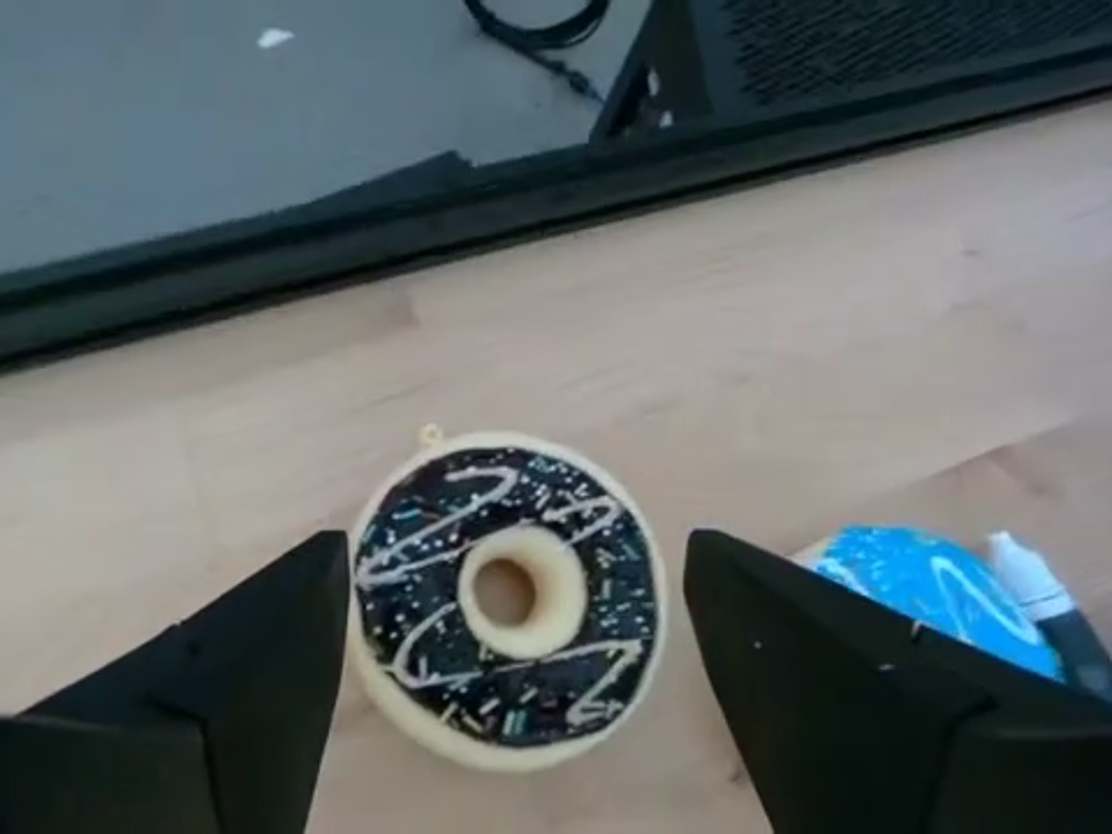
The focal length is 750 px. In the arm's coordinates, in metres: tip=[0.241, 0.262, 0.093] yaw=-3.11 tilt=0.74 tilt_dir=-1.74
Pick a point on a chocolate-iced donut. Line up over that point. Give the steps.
Chocolate-iced donut: pixel (506, 596)
Spot straight below the gripper: (444, 612)
Error right in the picture ≈ 0.018 m
Error up in the picture ≈ 0.006 m
Picture right, in the arm's axes = (cos(yaw), sin(yaw)) = (cos(-3.11), sin(-3.11)) = (-1.000, -0.032)
Picture up, in the arm's axes = (-sin(yaw), cos(yaw)) = (0.032, -1.000)
Move = error right * picture right + error up * picture up = 0.018 * (-1.000, -0.032) + 0.006 * (0.032, -1.000) = (-0.018, -0.007) m
New position = tip + move = (0.241, 0.262) + (-0.018, -0.007) = (0.223, 0.255) m
Distance to move = sqrt((-0.018)^2 + (-0.007)^2) = 0.019 m
Lined up to begin with (within 0.02 m)? 0.019 < 0.02, so yes
